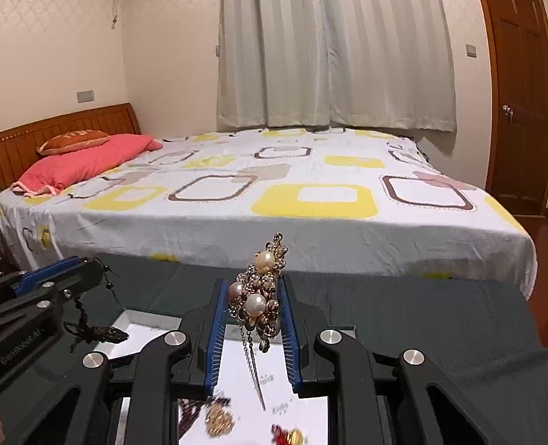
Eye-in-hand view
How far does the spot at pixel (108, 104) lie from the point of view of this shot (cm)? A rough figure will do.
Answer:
177 cm.
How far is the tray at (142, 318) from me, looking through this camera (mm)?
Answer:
353 mm.
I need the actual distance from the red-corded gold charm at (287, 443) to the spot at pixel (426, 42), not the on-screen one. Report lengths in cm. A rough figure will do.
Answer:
203 cm.
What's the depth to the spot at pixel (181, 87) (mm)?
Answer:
1864 mm.
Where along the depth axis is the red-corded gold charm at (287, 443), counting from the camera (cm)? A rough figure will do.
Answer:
20 cm.
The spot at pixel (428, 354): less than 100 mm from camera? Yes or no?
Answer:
No.
